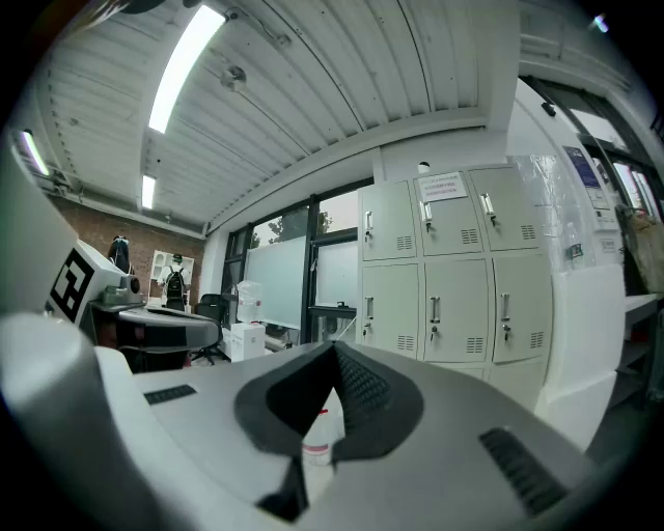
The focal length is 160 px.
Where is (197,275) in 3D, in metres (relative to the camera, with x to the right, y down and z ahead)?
(-3.688, 0.252, 3.448)

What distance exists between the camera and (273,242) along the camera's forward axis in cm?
252.5

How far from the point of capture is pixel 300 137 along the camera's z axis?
4.890ft

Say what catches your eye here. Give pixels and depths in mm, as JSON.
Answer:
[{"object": "lockers", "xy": [457, 280], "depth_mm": 546}]

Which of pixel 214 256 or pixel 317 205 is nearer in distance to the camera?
pixel 317 205

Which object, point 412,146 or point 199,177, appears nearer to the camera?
point 412,146

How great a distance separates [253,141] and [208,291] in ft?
10.859

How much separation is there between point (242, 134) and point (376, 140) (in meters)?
1.499

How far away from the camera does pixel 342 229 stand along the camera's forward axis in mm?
1748

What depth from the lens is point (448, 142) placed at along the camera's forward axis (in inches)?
40.28

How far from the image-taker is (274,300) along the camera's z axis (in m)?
2.240

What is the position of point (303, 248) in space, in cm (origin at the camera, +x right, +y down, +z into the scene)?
(-41.7, -23.8, 208.7)

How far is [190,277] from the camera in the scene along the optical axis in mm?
3250

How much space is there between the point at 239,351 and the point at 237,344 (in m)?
0.075

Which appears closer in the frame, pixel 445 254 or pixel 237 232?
pixel 445 254

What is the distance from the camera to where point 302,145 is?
1.602 meters

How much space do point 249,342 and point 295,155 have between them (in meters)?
2.303

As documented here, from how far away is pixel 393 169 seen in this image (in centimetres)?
128.4
